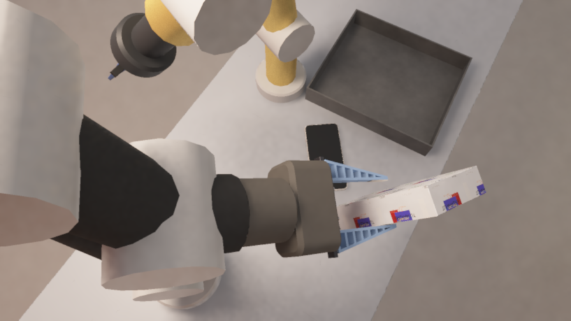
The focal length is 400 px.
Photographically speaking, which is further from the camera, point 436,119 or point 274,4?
point 436,119

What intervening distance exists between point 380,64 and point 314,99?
0.646 ft

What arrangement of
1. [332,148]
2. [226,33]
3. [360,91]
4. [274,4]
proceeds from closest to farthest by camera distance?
[226,33] → [274,4] → [332,148] → [360,91]

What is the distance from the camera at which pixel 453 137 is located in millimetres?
891

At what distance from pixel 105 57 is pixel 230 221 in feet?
6.580

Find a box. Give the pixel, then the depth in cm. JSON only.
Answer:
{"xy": [412, 200], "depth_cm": 47.0}

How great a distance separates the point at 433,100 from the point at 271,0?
25.38 inches

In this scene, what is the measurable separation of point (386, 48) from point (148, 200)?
0.819 meters

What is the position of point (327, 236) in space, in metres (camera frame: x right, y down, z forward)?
(0.046, 0.083, 0.438)

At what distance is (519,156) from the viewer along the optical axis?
1899mm

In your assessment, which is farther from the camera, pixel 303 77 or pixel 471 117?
pixel 471 117

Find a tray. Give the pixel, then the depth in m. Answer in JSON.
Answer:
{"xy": [389, 81], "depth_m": 0.944}

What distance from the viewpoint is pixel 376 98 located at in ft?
3.034

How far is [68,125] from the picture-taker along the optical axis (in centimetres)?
23.8

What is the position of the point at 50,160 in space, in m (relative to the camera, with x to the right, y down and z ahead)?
(-0.126, 0.000, 0.216)

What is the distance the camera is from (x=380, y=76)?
94.9cm

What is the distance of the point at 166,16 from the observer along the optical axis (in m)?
0.396

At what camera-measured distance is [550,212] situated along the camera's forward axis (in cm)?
179.3

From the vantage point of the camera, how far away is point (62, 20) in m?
2.171
